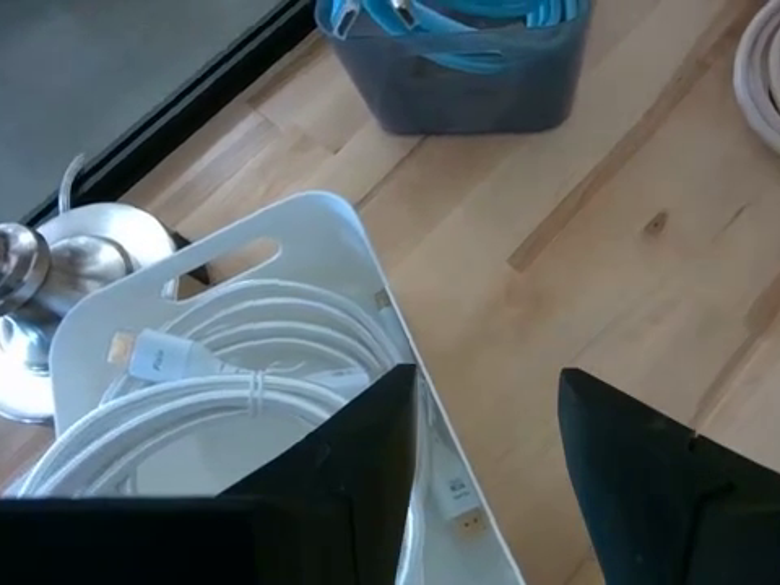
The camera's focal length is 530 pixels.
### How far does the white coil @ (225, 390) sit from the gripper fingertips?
About 13 centimetres.

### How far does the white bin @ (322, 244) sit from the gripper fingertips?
About 15 centimetres.

